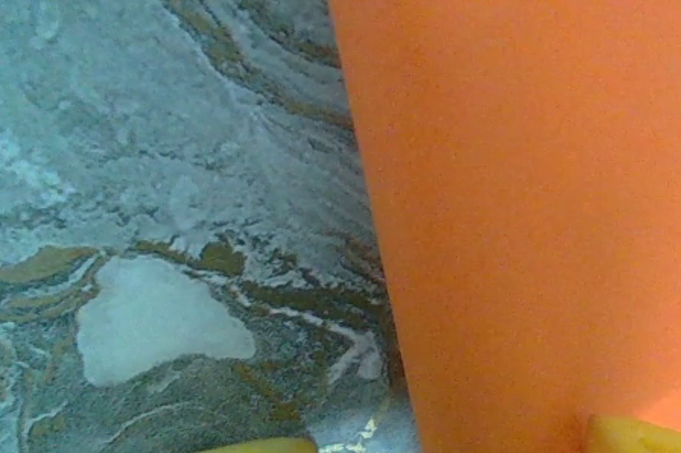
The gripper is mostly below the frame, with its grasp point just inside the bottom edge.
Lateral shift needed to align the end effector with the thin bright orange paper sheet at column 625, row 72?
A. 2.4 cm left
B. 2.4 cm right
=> B.
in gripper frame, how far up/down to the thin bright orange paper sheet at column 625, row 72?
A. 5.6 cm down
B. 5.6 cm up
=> B.
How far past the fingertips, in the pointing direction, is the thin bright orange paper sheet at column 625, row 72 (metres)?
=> 0.010 m.
